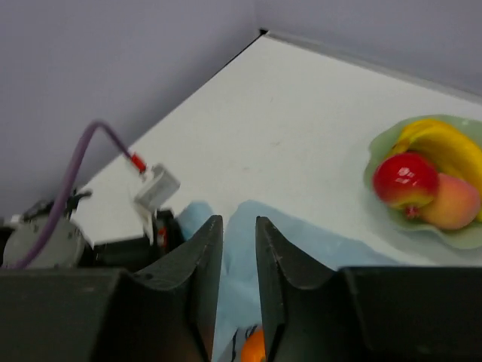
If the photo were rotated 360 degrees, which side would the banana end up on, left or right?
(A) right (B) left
A
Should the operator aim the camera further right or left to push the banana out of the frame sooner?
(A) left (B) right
A
